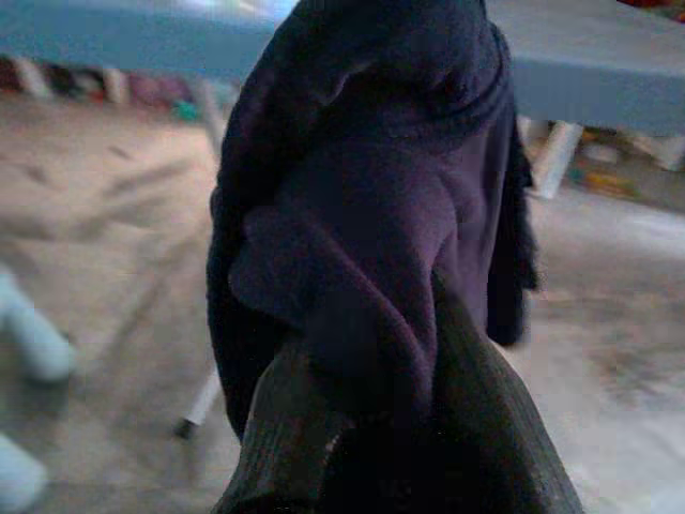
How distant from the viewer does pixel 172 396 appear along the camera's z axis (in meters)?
0.860

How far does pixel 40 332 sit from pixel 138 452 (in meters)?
0.291

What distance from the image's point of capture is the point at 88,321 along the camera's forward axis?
974 millimetres

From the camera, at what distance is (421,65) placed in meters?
0.076

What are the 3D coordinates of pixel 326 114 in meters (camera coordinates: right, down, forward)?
(-0.003, -0.025, 0.077)

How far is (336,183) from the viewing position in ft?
0.232

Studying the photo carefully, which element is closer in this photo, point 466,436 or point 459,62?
point 466,436

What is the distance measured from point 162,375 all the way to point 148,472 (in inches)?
7.35

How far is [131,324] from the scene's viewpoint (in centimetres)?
97.8

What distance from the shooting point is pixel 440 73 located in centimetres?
7.9

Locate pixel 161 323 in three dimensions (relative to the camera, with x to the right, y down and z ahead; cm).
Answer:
(-41.2, 16.2, 98.8)

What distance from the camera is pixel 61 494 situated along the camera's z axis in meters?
0.743

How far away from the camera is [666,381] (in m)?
0.999

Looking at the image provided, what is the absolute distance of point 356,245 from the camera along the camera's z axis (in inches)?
2.51

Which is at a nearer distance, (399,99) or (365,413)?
(365,413)

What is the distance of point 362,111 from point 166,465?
2.855ft

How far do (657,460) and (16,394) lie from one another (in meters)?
1.263

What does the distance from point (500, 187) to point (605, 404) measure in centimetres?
102.7

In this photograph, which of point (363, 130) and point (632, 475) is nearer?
point (363, 130)

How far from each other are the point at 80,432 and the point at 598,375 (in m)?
1.096

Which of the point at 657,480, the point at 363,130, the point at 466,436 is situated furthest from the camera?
the point at 657,480

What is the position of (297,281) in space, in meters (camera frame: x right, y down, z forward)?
(-0.006, 0.004, 0.063)

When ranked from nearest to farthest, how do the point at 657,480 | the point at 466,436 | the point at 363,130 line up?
the point at 466,436 < the point at 363,130 < the point at 657,480
